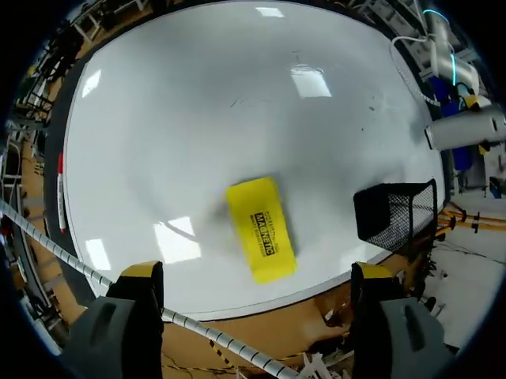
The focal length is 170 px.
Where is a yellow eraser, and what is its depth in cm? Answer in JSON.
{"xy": [254, 200], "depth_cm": 15.8}
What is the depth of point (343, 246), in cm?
20.0
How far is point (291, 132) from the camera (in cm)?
18.7
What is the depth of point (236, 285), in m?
0.185
